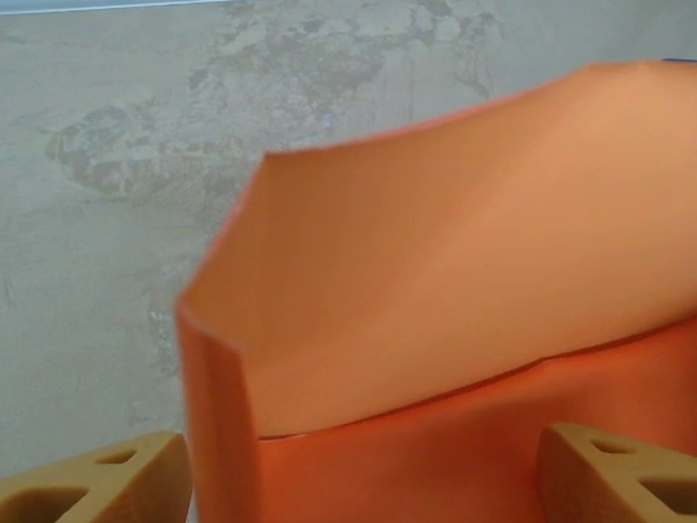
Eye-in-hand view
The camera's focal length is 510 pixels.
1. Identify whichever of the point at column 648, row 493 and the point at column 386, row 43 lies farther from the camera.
The point at column 386, row 43.
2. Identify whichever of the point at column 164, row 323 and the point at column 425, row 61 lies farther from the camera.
The point at column 425, row 61.
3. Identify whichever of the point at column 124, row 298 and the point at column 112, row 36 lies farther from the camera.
The point at column 112, row 36.
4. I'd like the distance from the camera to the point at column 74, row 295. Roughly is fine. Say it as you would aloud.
Two hundred fifty-eight millimetres.
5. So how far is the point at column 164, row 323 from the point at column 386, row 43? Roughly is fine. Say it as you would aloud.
Two hundred ninety-six millimetres.
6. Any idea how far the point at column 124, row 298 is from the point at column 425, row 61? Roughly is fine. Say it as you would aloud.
Two hundred ninety-eight millimetres.
